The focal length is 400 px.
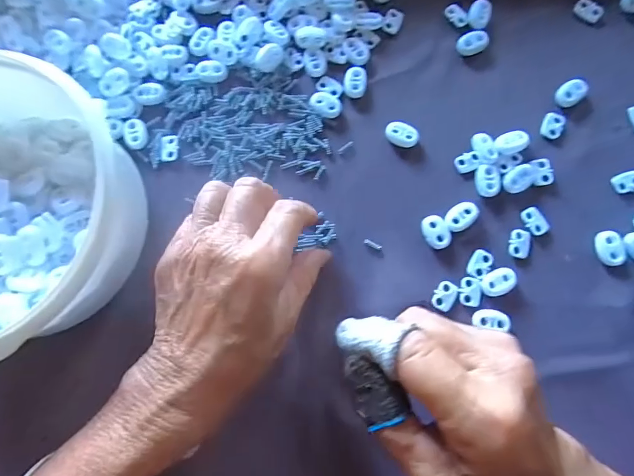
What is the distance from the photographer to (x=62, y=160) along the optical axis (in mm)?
244

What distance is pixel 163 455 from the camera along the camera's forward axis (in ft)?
0.594

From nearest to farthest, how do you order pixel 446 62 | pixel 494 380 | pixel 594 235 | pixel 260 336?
1. pixel 494 380
2. pixel 260 336
3. pixel 594 235
4. pixel 446 62

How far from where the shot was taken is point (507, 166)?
0.897ft

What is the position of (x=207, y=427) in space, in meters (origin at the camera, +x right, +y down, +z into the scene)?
(-0.051, 0.088, 0.187)

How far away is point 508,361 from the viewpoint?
16.4 cm

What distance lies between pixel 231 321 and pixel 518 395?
0.124 m

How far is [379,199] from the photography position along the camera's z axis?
0.906 feet

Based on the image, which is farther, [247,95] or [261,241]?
[247,95]

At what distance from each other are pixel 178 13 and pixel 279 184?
0.501 ft

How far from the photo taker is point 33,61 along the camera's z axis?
212 millimetres

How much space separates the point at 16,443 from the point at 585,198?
407 mm

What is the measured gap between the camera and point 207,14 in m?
0.302

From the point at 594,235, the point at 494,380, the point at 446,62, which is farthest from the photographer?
the point at 446,62

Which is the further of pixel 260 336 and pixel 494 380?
pixel 260 336

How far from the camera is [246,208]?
8.33 inches

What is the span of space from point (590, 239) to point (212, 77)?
0.282 meters

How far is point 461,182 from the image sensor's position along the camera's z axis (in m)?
0.276

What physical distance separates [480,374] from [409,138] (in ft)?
0.556

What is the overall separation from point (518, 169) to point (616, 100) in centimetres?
9.3

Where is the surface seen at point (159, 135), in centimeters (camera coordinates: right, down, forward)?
(-11.2, -7.3, 28.4)

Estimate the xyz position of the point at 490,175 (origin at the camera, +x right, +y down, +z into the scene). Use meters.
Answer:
(0.117, -0.042, 0.270)
